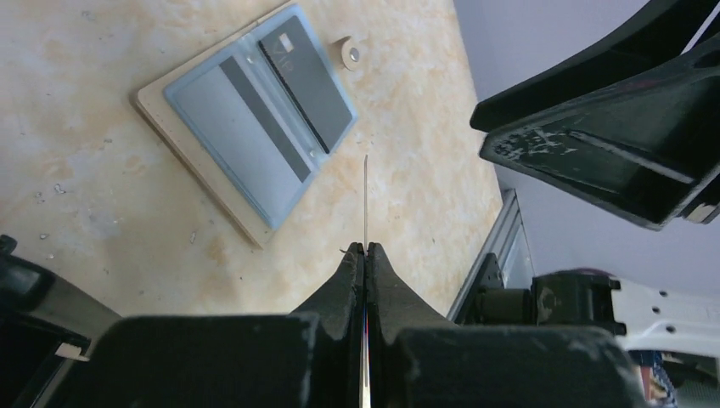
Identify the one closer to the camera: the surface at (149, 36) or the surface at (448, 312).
surface at (149, 36)
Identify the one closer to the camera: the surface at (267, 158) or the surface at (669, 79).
surface at (669, 79)
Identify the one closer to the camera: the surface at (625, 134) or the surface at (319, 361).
surface at (319, 361)
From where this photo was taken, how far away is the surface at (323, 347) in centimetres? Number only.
3.9
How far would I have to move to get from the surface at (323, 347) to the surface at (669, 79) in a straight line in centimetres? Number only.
15.5
